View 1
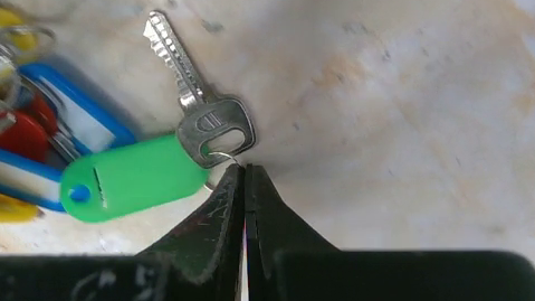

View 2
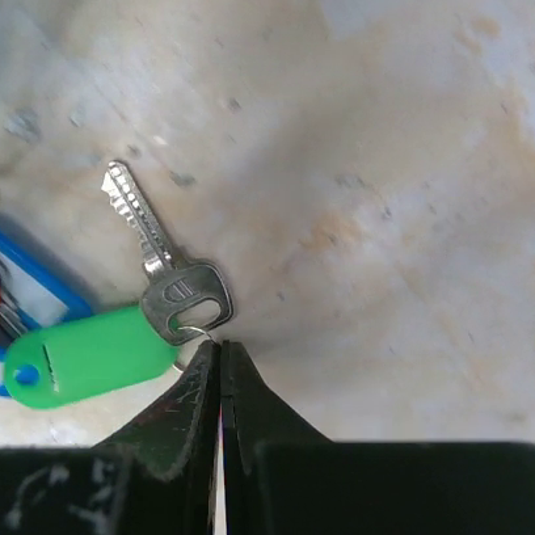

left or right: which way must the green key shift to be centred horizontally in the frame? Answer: Right
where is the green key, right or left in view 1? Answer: Left
